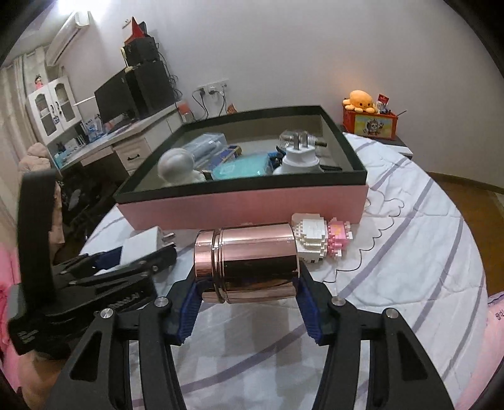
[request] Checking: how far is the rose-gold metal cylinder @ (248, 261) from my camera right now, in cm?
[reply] It's roughly 9.5 centimeters from the lens.
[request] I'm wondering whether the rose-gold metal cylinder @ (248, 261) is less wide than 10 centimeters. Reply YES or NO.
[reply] YES
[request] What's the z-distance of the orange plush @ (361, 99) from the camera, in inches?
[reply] The camera is 31.4 inches from the orange plush @ (361, 99).
